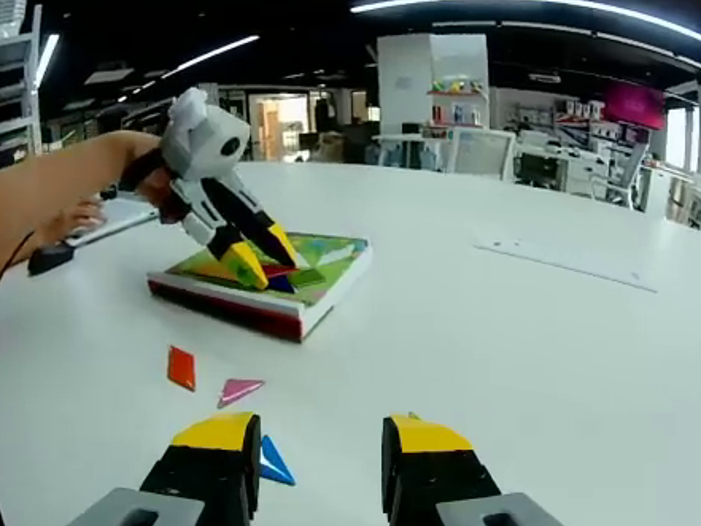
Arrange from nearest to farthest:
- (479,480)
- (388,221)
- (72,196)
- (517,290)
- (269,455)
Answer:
1. (479,480)
2. (269,455)
3. (72,196)
4. (517,290)
5. (388,221)

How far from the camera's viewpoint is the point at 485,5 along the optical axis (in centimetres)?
310.4

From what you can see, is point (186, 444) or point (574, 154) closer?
point (186, 444)

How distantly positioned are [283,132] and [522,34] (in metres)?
4.157

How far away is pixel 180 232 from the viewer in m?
0.560

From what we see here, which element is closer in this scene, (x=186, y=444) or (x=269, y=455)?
(x=186, y=444)

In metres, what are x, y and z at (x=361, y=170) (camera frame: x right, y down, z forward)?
(0.041, -0.312, 1.109)

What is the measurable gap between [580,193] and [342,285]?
9.726ft

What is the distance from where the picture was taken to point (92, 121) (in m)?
4.239

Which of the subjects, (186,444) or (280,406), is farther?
(280,406)

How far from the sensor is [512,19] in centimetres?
333.9

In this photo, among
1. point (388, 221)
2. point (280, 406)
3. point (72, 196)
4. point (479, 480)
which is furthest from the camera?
point (388, 221)

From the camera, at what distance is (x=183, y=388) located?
218mm

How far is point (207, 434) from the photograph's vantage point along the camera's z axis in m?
0.083

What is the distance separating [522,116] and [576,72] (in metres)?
1.391

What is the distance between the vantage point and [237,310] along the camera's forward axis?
30.8 centimetres

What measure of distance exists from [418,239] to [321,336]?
0.266 meters

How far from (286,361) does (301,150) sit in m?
5.202

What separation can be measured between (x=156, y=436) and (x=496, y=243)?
48.7 centimetres

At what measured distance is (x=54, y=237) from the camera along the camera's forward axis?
479 mm

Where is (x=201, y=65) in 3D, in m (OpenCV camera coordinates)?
(-2.377, -3.265, 4.428)

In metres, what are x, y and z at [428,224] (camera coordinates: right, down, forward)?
(0.134, -0.065, 0.562)

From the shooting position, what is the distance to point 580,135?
13.627 feet
